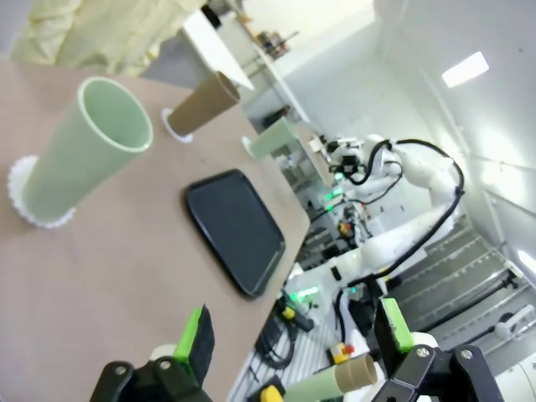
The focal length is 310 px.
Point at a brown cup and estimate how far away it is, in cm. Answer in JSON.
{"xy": [214, 95], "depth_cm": 58.9}
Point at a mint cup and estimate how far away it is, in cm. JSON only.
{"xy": [79, 152], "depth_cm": 22.0}
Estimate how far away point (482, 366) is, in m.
0.078
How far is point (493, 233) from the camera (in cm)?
410.3
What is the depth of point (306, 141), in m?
2.370
